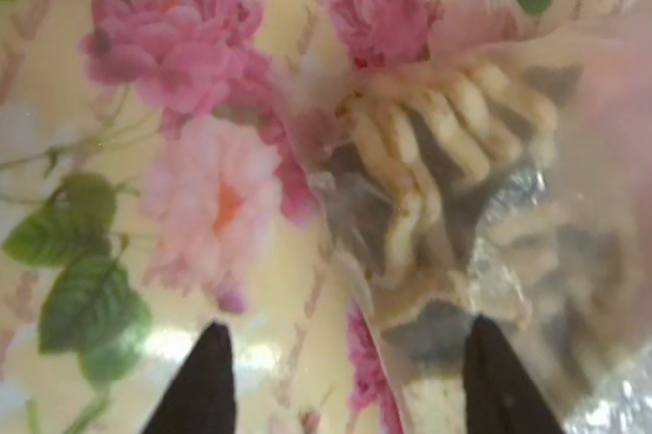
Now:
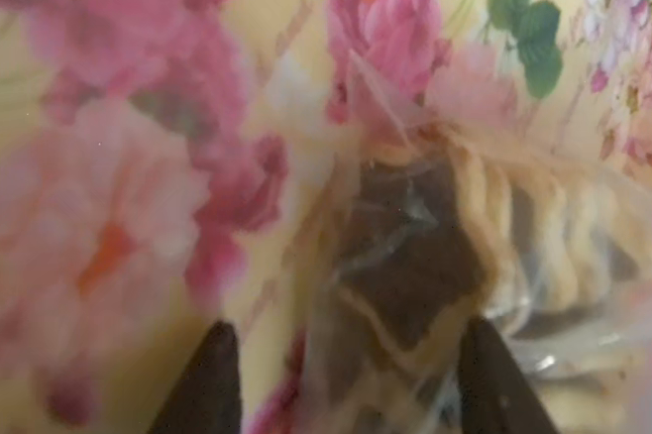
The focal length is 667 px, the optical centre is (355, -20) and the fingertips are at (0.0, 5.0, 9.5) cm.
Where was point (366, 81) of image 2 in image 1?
[376, 50]
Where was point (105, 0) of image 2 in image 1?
[177, 60]
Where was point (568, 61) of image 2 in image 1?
out of view
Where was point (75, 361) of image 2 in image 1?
[226, 275]
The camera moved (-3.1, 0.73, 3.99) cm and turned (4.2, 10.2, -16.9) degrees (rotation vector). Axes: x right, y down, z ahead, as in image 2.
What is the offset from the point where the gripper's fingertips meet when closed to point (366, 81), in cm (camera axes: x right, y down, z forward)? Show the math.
In image 1: (376, 50)
Lens distortion: small
With the camera's turn undone = (376, 50) rotated by (-4.2, -10.2, 16.9) degrees = (229, 86)
Disparity in x = 229 − 366 = -137 px
Pixels from centre = 229 − 355 = -126 px
Depth = (focal length × move right − pixels from centre × move ahead) / disparity = (667 × (-3.1) − (-126) × 3.99) / (-137) = (-2067.7 − (-502.74)) / (-137) = -1564.96 / (-137) = 11.4 cm
Right of the camera = (x − centre x) × depth / focal length = (366 − 355) × 11.4 / 667 = 0.2 cm
Down from the camera = (y − centre y) × depth / focal length = (81 − (-20)) × 11.4 / 667 = 1.7 cm
From the fingertips = (right, down, depth) − fingertips = (0.2, 1.7, 11.4) − (0.0, 5.0, 9.5) = (0.2, -3.3, 1.9) cm
Between the fingers? no
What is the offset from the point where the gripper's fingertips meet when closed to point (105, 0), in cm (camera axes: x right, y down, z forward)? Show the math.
In image 1: (177, 60)
Lens distortion: small
With the camera's turn undone = (177, 60) rotated by (-4.2, -10.2, 16.9) degrees = (16, 39)
Disparity in x = 16 − 105 = -89 px
Pixels from centre = 16 − 355 = -339 px
Depth = (focal length × move right − pixels from centre × move ahead) / disparity = (667 × (-3.1) − (-339) × 3.99) / (-89) = (-2067.7 − (-1352.61)) / (-89) = -715.09 / (-89) = 8.0 cm
Right of the camera = (x − centre x) × depth / focal length = (105 − 355) × 8.0 / 667 = -3.0 cm
Down from the camera = (y − centre y) × depth / focal length = (0 − (-20)) × 8.0 / 667 = 0.2 cm
From the fingertips = (right, down, depth) − fingertips = (-3.0, 0.2, 8.0) − (0.0, 5.0, 9.5) = (-3.0, -4.8, -1.5) cm
Between the fingers? no
